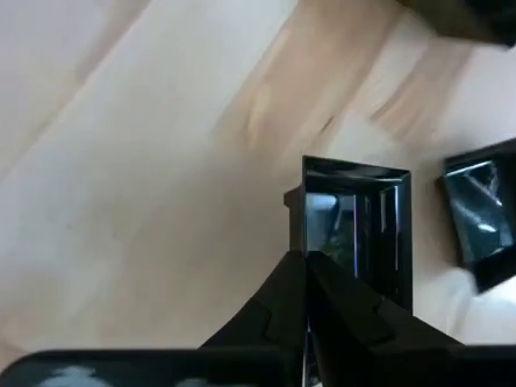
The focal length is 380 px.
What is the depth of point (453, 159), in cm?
16.9
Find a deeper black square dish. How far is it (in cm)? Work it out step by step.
Location: (492, 181)
Edge pixels: (483, 149), (514, 274)
Size in pixels = √((514 − 483)² + (274 − 149)²) = 129 px
True size ≈ 6.0 cm
Distance = focal length × true size / size in pixels = 380 × 6.0 / 129 = 17.7 cm
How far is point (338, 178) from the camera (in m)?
0.128
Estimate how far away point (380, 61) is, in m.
0.173
